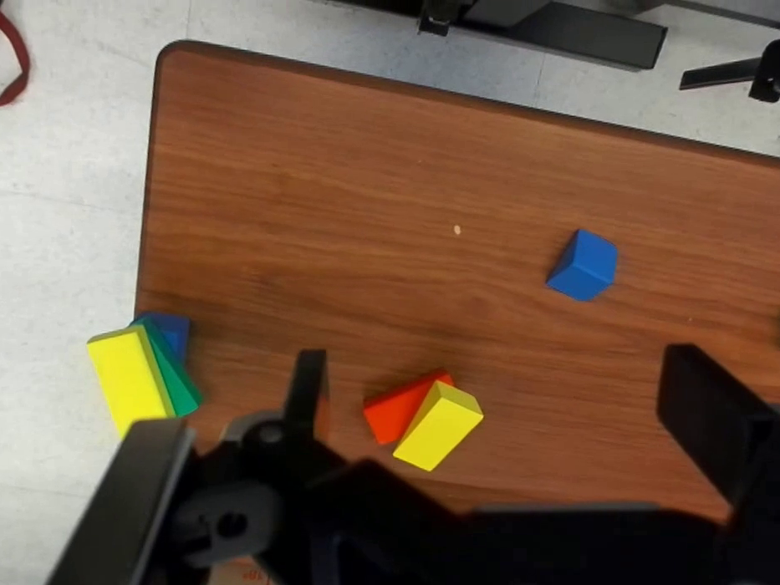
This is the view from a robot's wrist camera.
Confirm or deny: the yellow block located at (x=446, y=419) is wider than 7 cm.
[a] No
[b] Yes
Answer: a
